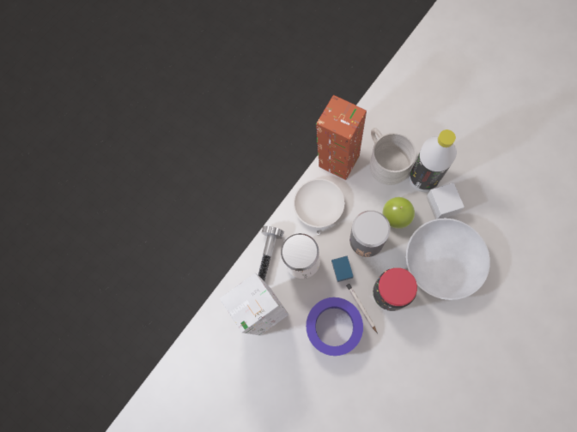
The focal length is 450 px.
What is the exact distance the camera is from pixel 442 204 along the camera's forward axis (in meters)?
0.923

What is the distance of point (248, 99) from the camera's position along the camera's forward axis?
6.777 feet

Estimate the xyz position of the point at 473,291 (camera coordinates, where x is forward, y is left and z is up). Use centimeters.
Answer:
(87.5, -36.8, -15.1)

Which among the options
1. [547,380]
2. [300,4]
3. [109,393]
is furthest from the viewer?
[300,4]

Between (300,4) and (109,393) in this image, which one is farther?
(300,4)

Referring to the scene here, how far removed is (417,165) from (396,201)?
0.284ft

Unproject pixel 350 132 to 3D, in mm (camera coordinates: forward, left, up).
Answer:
(812, -114, 152)

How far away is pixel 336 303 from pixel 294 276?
11.0 centimetres

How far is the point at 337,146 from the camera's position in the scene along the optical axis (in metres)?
0.863

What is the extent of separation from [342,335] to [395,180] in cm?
35.0

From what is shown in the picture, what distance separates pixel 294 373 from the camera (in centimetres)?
90.3

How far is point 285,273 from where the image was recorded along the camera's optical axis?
96.2cm

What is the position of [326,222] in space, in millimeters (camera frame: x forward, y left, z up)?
(971, -84, -14)

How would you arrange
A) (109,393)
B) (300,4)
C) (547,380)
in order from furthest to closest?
(300,4) > (109,393) > (547,380)

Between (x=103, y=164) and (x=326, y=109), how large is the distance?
4.918 ft

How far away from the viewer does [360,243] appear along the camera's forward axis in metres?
0.860

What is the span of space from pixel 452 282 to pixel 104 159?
1661 millimetres

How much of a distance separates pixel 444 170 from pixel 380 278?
9.67 inches

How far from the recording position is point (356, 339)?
0.865 metres

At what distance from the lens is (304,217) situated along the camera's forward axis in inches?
38.62

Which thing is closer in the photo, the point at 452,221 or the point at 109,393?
the point at 452,221

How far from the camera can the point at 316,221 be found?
0.979 m
